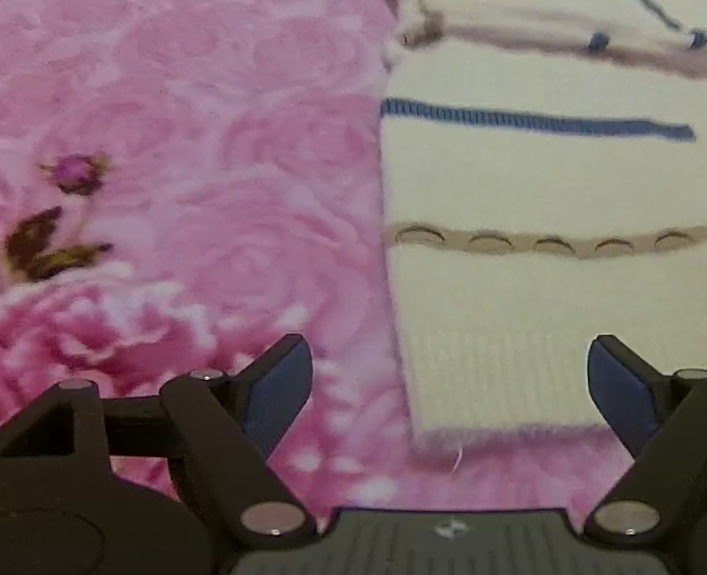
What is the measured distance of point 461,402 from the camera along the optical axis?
240 mm

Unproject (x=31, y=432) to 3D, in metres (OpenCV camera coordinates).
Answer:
(-0.051, 0.024, 0.084)

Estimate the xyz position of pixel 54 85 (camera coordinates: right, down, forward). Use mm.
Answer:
(-238, -144, 408)

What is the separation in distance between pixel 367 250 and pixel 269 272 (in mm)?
51

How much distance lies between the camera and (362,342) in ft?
0.89

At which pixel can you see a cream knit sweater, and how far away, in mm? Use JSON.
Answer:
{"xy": [625, 185], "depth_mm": 328}

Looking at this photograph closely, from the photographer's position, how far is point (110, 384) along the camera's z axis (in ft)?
0.82

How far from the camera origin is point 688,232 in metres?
0.30

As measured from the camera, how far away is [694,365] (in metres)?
0.25

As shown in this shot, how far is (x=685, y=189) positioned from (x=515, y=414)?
0.638 ft

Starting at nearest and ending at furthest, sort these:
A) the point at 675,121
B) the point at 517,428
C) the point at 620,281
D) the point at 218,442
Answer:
1. the point at 218,442
2. the point at 517,428
3. the point at 620,281
4. the point at 675,121

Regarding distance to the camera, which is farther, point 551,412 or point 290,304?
point 290,304

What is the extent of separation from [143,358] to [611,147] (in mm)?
300

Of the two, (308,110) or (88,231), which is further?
(308,110)

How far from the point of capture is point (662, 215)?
12.21 inches

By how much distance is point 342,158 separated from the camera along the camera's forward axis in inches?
14.06

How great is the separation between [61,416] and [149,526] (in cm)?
3.6

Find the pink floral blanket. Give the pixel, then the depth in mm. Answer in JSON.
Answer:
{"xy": [99, 88], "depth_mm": 405}

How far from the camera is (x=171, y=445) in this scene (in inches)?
3.62
